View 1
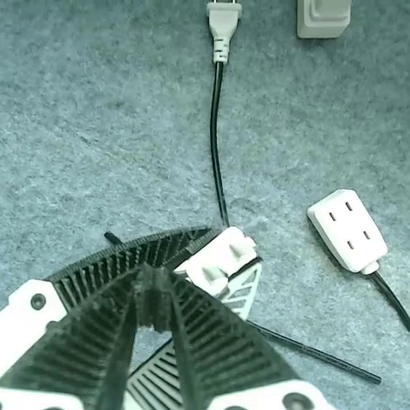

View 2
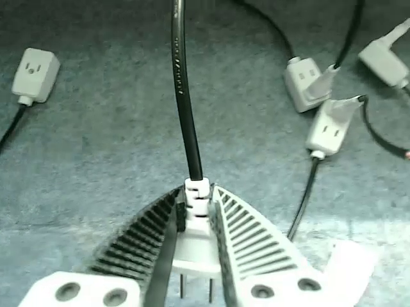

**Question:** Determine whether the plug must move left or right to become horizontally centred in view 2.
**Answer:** Right.

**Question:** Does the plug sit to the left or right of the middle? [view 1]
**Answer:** Right.

